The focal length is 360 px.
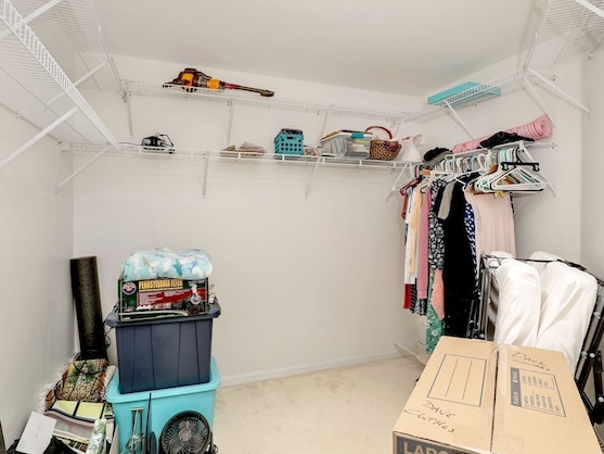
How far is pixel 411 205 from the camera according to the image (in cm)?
258

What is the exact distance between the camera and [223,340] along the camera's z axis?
9.10 ft

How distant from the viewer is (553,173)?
6.96ft

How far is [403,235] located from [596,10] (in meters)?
2.10

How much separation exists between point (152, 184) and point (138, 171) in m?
0.13

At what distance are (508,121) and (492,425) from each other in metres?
2.18

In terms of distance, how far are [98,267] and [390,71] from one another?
2534 millimetres

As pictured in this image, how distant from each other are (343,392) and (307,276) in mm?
898

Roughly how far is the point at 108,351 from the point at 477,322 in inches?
94.1

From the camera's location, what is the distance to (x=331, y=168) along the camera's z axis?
2.97 metres

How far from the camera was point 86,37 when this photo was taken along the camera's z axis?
185 cm

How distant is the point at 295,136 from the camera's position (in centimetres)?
255

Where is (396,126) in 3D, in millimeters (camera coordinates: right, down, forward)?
(849, -906, 3182)

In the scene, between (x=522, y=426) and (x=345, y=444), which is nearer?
(x=522, y=426)

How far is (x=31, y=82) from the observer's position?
1.20 meters

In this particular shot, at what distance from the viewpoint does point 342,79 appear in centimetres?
282

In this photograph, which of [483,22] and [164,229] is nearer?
[483,22]

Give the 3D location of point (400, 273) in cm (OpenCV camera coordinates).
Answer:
(90, 42, 326)

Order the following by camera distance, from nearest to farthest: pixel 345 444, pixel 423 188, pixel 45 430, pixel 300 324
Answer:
pixel 45 430 < pixel 345 444 < pixel 423 188 < pixel 300 324

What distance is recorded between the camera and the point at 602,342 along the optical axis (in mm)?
1753

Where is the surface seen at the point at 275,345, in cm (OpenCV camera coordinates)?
(-21, 96, 292)

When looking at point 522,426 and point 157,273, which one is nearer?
point 522,426

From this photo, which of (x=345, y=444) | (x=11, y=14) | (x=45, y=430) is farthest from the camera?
(x=345, y=444)
